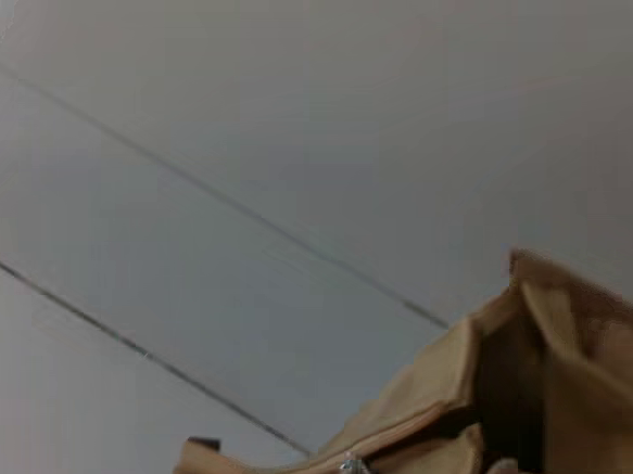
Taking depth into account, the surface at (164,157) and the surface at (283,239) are 6 in apart.
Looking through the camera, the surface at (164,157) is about 27 in away.
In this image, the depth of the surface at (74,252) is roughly 35 in.
